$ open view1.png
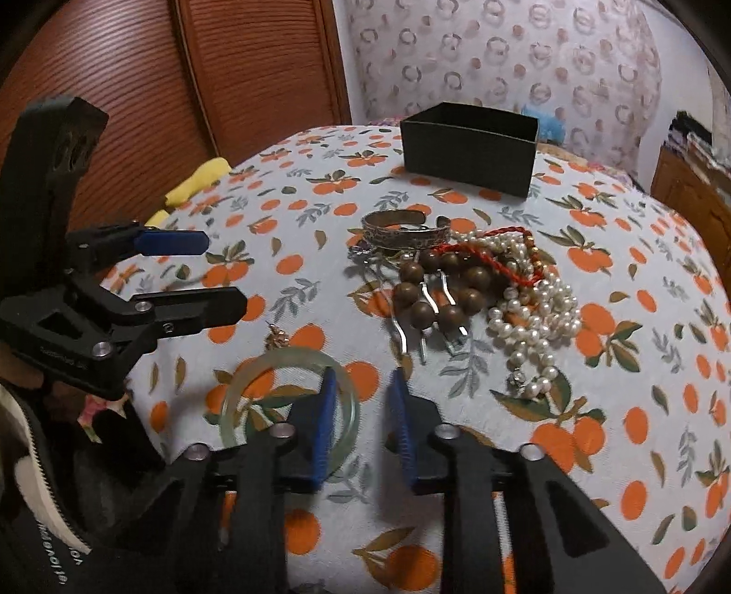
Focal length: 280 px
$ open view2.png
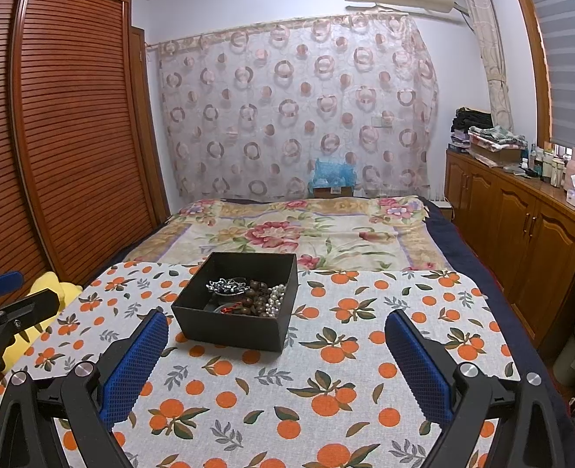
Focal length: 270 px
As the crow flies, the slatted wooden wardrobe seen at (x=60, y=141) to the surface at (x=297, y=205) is 1216 mm.
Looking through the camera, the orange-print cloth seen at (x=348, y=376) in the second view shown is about 244 mm away.
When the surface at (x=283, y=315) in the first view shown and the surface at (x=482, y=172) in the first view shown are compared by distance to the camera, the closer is the surface at (x=283, y=315) in the first view shown.
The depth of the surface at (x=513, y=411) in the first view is 108 mm.
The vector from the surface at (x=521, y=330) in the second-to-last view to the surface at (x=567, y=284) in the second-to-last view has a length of 66 mm.
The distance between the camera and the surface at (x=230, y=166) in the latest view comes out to 2184 mm.
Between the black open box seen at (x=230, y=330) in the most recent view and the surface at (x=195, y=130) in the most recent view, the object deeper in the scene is the surface at (x=195, y=130) in the most recent view.
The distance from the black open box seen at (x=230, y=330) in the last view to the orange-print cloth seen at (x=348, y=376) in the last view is 135 mm.
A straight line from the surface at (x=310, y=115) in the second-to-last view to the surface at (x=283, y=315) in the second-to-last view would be 1258 mm long.
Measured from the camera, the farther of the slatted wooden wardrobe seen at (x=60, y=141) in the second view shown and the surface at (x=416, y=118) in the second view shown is the surface at (x=416, y=118) in the second view shown.
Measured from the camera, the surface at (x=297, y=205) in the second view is 1479 mm away.
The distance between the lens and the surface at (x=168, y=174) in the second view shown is 2238 mm.
